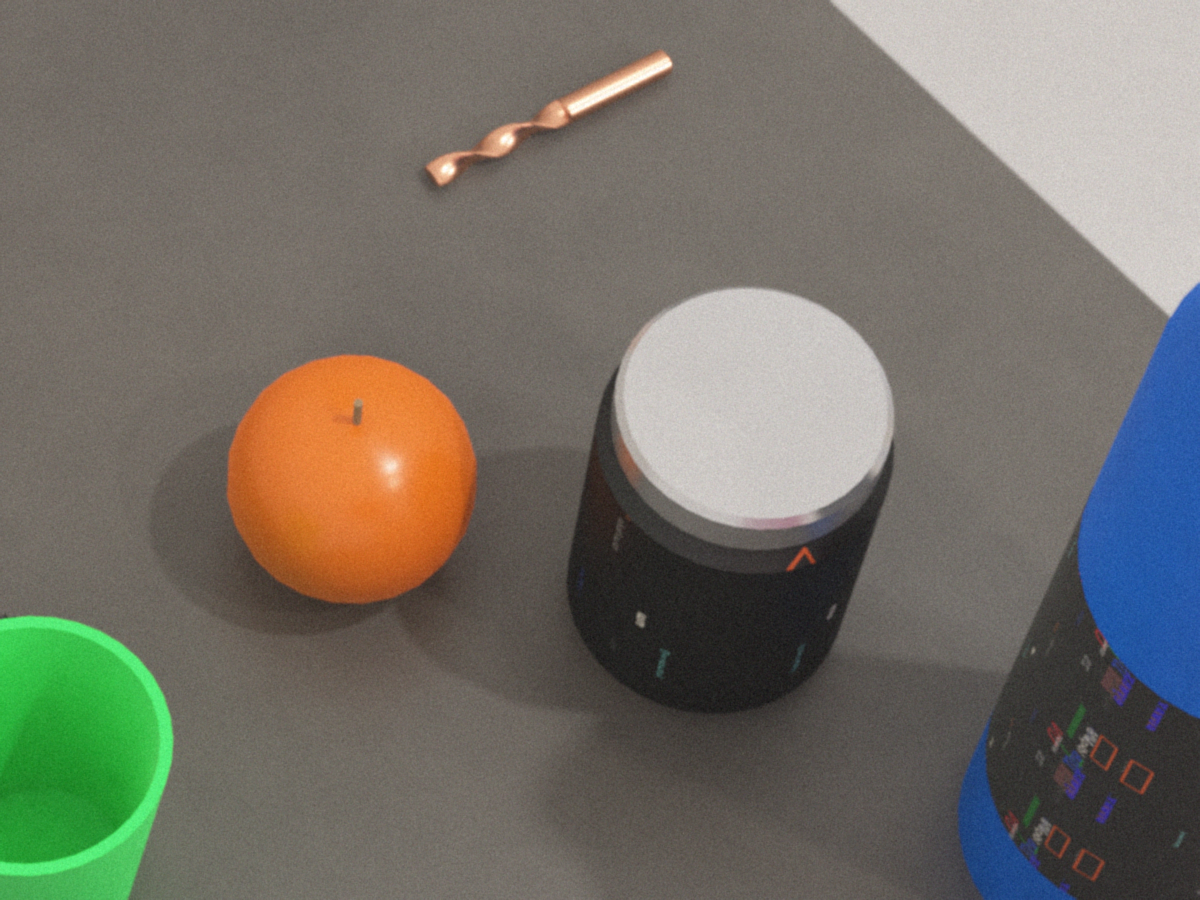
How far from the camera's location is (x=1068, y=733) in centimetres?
89.0

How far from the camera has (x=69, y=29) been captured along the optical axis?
1.096 metres

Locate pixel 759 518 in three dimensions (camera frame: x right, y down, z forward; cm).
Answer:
(4.0, 1.7, 90.9)

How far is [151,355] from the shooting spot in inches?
41.02

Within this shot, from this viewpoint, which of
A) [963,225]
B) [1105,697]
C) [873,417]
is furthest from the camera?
[963,225]

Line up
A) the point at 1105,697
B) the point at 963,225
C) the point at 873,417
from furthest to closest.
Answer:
the point at 963,225
the point at 873,417
the point at 1105,697

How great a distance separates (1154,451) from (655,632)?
20.6 cm

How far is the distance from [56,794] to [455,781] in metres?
0.108

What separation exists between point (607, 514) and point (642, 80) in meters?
0.205

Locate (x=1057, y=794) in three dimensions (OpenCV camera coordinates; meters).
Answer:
(0.116, 0.087, 0.912)

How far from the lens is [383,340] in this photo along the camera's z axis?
3.452 ft

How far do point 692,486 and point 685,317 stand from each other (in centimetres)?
5.0

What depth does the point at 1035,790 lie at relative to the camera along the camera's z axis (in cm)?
92.2

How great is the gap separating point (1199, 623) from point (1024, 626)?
0.709ft

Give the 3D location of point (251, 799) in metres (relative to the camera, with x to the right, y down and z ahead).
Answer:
(-0.094, 0.095, 0.976)

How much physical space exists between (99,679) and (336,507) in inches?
3.25

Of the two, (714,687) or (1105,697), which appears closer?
(1105,697)

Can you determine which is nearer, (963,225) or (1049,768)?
(1049,768)

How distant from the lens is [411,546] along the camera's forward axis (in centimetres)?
96.9

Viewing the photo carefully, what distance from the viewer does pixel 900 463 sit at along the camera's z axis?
1049mm

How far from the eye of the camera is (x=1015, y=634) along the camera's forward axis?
1.025 metres

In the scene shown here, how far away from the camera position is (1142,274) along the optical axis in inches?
73.17
